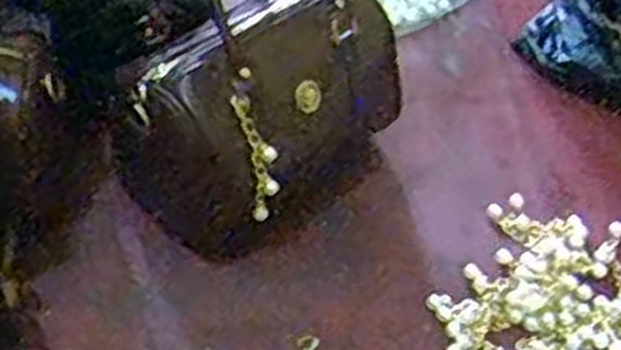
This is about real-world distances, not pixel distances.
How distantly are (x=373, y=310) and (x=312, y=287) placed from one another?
0.167 feet

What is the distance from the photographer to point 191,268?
2.631 feet

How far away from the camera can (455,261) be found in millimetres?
854

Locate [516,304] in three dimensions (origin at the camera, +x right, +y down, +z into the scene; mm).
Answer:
(165, 104, 825)

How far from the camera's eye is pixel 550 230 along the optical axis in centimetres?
89.0

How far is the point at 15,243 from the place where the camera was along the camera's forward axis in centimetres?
74.2

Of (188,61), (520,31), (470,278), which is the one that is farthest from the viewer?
(520,31)

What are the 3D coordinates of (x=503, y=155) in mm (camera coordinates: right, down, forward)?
(184, -18, 983)

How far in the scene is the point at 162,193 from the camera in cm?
81.1

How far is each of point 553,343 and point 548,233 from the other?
11.6 centimetres

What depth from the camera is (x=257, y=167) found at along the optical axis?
2.572ft

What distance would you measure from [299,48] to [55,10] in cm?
20.2

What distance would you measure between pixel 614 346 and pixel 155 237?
1.216 feet

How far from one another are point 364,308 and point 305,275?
0.175 feet

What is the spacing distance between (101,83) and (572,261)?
0.412 meters

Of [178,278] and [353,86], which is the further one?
[353,86]

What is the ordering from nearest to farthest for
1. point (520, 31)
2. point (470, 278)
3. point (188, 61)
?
point (188, 61)
point (470, 278)
point (520, 31)

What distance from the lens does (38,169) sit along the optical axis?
0.766 meters

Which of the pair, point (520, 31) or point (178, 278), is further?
point (520, 31)

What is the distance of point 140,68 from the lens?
2.689ft

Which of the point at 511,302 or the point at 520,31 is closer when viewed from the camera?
the point at 511,302

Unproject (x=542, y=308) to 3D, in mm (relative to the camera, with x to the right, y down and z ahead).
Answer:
(186, 107, 824)

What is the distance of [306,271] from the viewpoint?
2.665 ft
